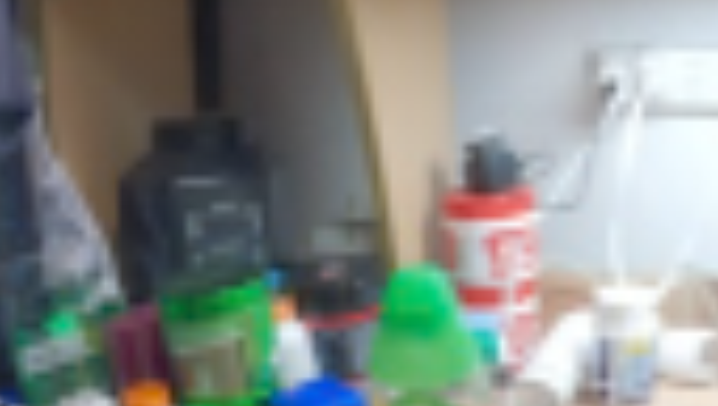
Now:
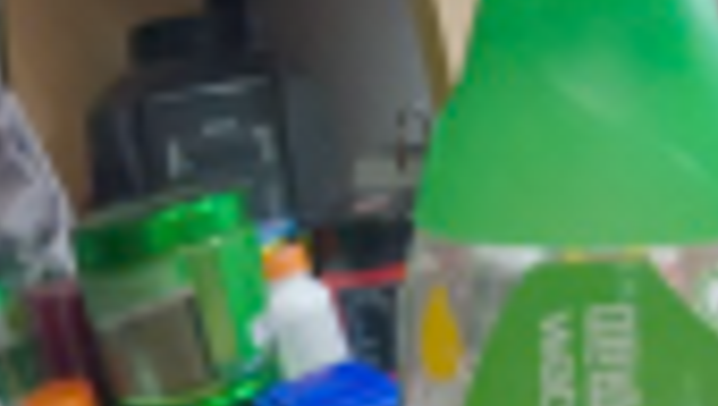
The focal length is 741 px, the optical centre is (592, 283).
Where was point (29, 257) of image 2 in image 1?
[84, 291]
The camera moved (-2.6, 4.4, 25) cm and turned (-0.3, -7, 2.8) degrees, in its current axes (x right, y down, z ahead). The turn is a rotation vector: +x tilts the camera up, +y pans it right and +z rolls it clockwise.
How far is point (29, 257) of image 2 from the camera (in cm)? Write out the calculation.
Match in image 1: (84, 291)
Lens distortion: too large to triangulate
Estimated depth ≈ 39.3 cm
